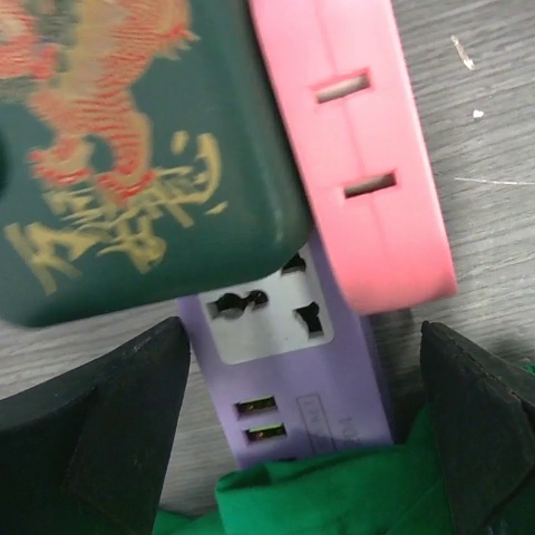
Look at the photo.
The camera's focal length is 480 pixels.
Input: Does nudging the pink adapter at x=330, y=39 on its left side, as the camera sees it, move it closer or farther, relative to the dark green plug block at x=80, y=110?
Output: Farther.
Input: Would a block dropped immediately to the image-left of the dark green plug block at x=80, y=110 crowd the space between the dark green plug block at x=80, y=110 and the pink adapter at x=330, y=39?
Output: No.
